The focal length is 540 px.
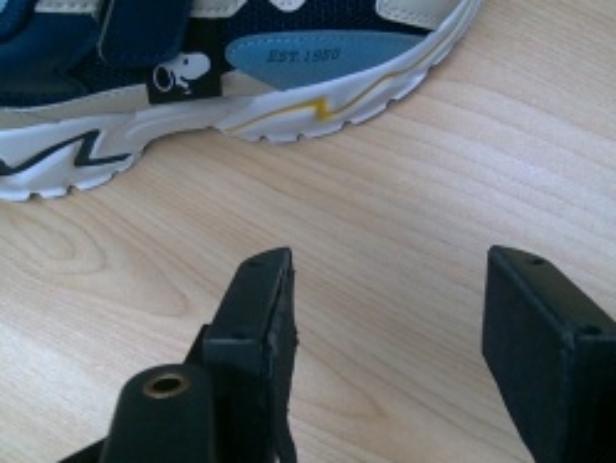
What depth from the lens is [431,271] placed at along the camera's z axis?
19.5 centimetres

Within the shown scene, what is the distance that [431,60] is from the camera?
201 mm

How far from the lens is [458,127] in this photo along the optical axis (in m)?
0.207

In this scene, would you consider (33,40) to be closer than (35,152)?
Yes

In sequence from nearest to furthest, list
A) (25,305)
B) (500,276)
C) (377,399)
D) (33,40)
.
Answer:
(500,276)
(33,40)
(377,399)
(25,305)

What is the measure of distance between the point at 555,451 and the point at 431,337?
0.118 metres

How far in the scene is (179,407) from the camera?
0.066 metres

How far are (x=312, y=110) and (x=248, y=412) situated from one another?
139 millimetres

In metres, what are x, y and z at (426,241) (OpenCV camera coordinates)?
(0.045, 0.004, 0.198)

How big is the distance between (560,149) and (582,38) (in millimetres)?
49

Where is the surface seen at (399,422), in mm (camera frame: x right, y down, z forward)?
(32, 67, 184)

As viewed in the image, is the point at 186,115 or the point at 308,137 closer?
the point at 186,115

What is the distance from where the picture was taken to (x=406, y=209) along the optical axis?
0.202 meters

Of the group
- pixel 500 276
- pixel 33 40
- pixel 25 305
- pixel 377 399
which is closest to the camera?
pixel 500 276

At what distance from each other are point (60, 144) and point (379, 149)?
114 mm

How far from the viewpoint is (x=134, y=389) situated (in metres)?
0.069

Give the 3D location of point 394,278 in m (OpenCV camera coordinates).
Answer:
(0.032, 0.017, 0.196)

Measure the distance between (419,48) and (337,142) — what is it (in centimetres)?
4.6

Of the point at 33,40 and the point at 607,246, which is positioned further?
the point at 607,246

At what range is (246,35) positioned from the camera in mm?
165

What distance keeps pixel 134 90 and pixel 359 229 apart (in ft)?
0.294

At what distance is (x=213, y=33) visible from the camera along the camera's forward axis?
16.1 cm

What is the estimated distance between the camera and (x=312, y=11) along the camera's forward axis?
6.64 inches
